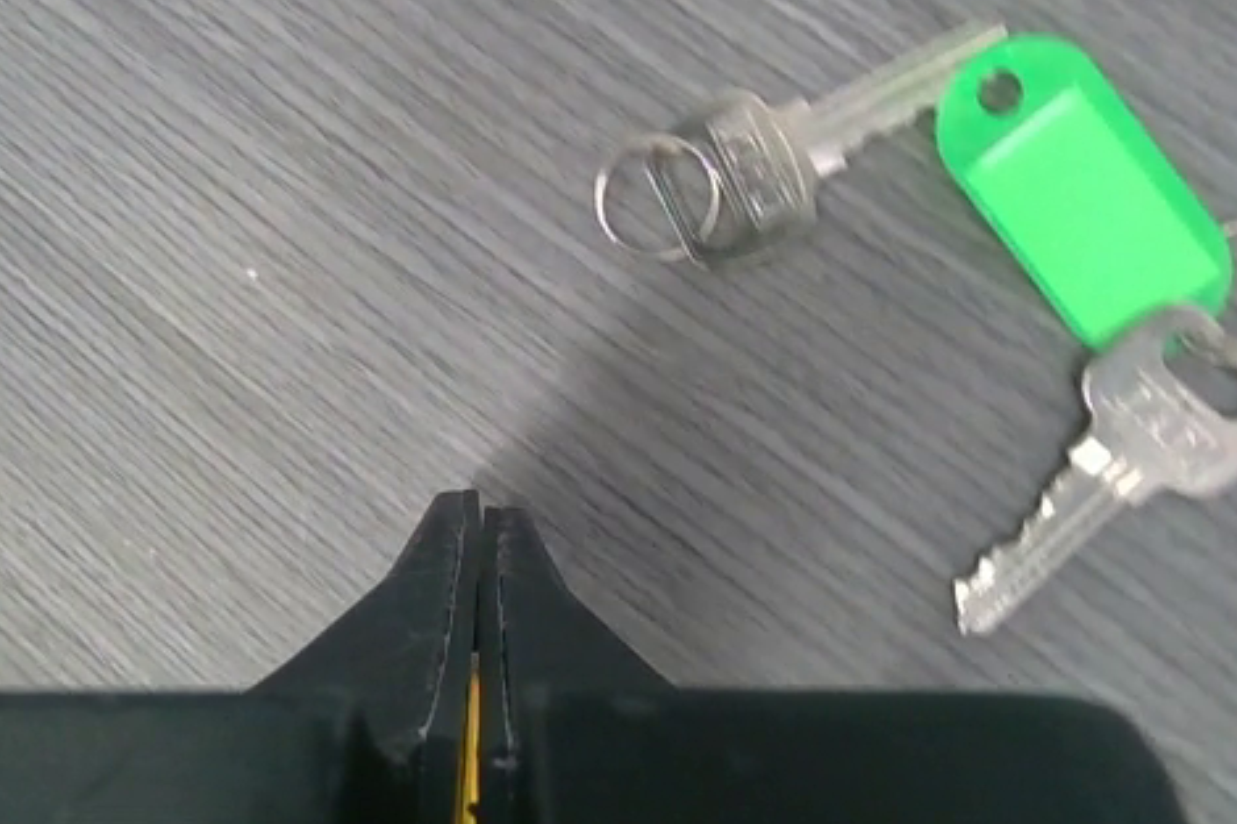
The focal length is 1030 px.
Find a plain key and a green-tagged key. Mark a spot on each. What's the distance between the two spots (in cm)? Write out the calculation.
Plain key: pixel (1156, 438), depth ≈ 13.9 cm
Green-tagged key: pixel (1051, 154), depth ≈ 13.8 cm
Offset in the image plane ≈ 4.1 cm
Depth offset = 13.9 - 13.8 = 0.1 cm
Distance = √(offset in the image plane² + depth offset²) = √(4.1² + 0.1²) = 4.1 cm
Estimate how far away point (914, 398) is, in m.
0.147
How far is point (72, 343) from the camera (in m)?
0.173
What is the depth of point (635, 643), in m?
0.155
